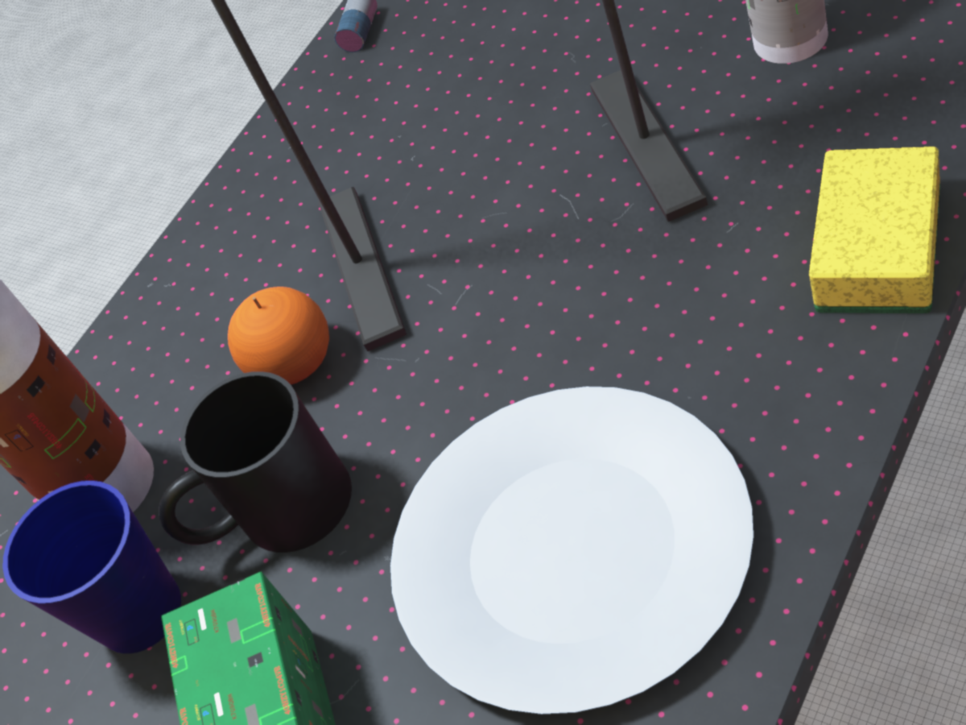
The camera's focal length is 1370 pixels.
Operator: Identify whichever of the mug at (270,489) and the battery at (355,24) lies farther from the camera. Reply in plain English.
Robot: The battery is further away.
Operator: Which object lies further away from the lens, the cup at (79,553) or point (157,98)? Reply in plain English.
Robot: Point (157,98).
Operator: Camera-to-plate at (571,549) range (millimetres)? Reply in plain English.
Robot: Its depth is about 808 millimetres.
